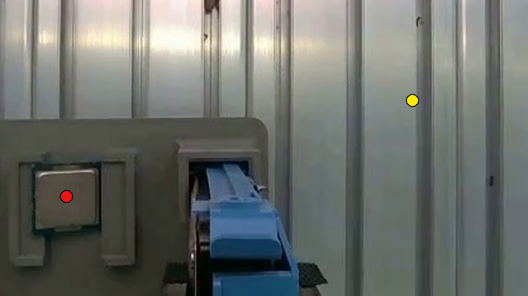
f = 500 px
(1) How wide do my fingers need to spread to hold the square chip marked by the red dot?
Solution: approximately 1.3 in
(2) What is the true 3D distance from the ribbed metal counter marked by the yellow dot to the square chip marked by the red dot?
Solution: approximately 7.7 in
